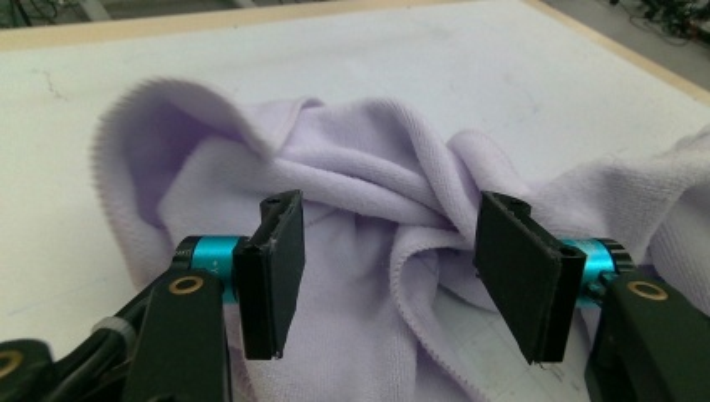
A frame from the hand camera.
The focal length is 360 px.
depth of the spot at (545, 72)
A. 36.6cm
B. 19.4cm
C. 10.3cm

A. 36.6cm

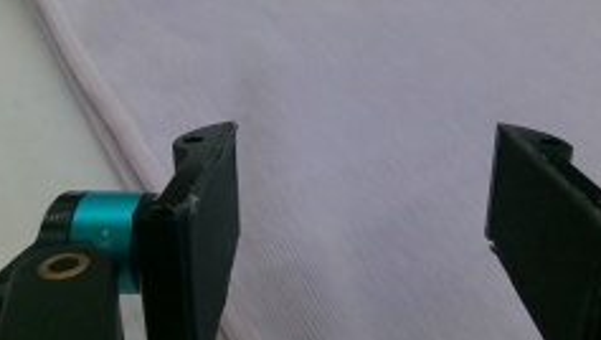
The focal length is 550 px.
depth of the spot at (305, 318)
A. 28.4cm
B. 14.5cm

B. 14.5cm

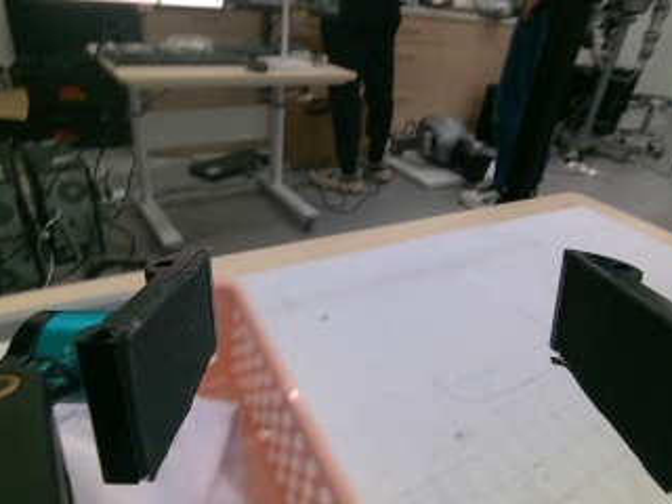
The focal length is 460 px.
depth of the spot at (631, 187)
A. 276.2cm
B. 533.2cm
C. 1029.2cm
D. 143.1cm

A. 276.2cm

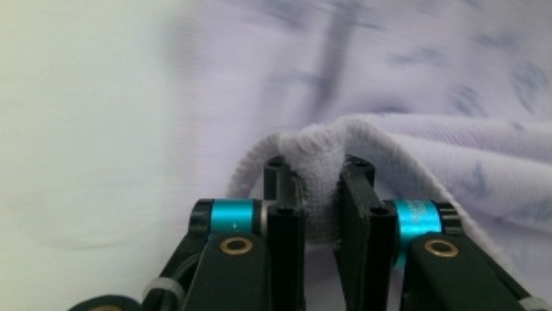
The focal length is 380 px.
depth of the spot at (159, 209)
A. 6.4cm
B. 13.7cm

B. 13.7cm

